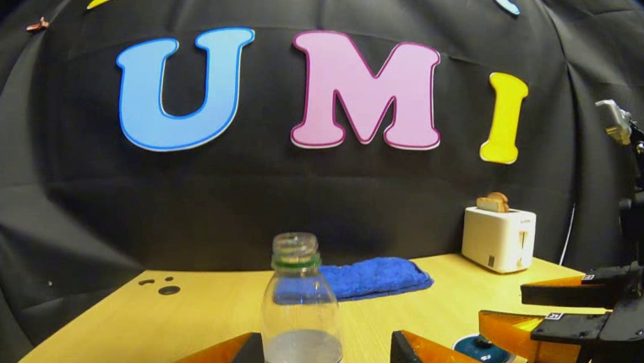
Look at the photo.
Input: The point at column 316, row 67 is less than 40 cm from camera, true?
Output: No.
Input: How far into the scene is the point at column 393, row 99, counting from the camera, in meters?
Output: 0.582 m, roughly.
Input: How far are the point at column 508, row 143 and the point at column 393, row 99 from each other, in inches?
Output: Around 15.4 in, point to point.
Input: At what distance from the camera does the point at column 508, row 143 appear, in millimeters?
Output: 657 mm from the camera.
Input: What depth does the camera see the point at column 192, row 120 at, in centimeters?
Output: Estimated at 50.2 cm.
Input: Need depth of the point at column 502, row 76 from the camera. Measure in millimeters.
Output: Somewhere near 617 mm.
